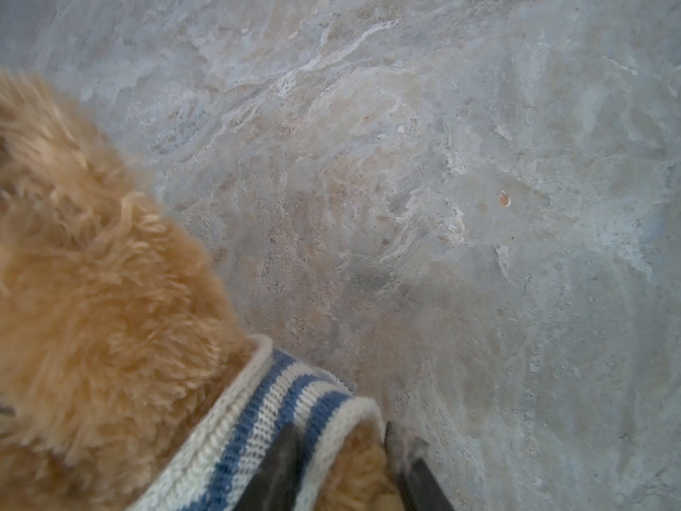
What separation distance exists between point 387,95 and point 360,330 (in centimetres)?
18.1

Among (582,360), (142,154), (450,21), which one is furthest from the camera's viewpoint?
(142,154)

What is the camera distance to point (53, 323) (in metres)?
0.07

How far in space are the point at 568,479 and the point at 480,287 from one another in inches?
4.35

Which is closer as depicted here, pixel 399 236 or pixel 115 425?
pixel 115 425

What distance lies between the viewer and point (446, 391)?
179 mm

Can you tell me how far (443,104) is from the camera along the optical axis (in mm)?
236

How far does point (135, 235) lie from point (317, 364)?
0.483 ft

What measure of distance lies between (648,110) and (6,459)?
353 millimetres

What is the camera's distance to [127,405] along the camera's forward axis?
7.4 cm

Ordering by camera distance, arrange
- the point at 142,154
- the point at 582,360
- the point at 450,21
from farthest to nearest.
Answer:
the point at 142,154 > the point at 450,21 > the point at 582,360

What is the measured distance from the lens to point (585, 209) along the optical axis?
196 mm

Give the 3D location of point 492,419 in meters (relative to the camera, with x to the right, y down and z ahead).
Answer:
(0.093, 0.094, 0.171)

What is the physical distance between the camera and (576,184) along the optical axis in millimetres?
201

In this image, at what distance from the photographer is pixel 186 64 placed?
0.984ft

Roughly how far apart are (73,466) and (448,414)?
7.01 inches

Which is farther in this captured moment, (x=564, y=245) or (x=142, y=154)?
(x=142, y=154)

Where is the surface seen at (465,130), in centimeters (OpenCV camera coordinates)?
(9.5, -8.8, 22.6)

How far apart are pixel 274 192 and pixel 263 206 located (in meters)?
0.01

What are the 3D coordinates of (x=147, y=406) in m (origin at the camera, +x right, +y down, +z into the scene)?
(-0.053, 0.039, 0.076)

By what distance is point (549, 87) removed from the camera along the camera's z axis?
8.83 inches

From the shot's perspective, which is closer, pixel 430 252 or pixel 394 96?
pixel 430 252

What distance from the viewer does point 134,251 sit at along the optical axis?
0.256 feet
